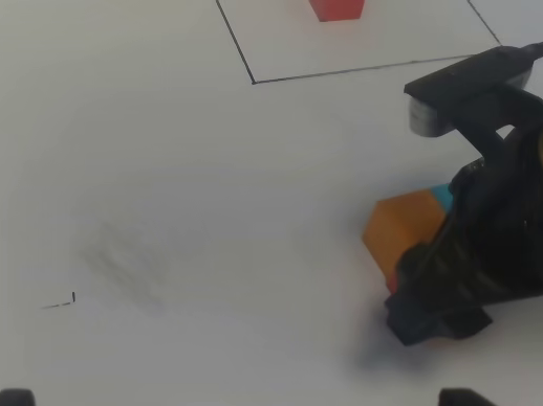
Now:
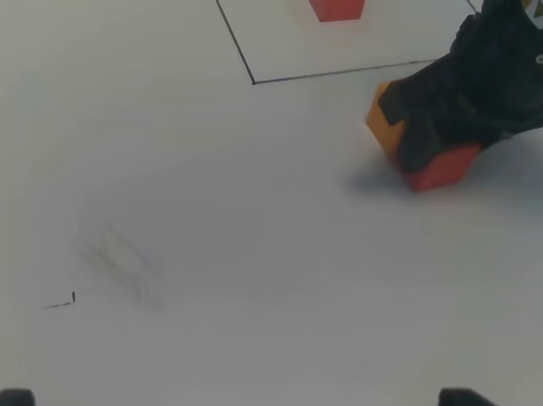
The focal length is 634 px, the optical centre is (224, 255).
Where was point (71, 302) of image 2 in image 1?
[72, 302]
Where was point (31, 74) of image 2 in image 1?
[31, 74]
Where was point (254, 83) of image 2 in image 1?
[253, 83]
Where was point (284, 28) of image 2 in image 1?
[284, 28]
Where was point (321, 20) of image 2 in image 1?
[321, 20]
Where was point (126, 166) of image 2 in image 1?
[126, 167]
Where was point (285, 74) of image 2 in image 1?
[285, 74]
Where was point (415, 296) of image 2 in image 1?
hidden
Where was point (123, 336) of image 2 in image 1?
[123, 336]
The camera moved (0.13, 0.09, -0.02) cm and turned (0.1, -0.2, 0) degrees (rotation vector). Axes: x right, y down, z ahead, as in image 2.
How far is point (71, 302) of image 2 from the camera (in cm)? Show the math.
Same point in image 1: (72, 302)
Lens distortion: small
Corrected for the turn = (72, 302) rotated by (-0.1, 0.2, 0) degrees = (74, 303)
Shift in x = 74 - 71 = 3 px, too small to triangulate
Estimated depth ~ 38.5 cm
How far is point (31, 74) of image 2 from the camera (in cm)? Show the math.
Same point in image 1: (31, 74)
Lens distortion: small
Corrected for the turn = (31, 74) rotated by (-0.1, 0.2, 0) degrees = (34, 75)
Shift in x = 34 - 31 = 3 px, too small to triangulate
Estimated depth ~ 49.2 cm
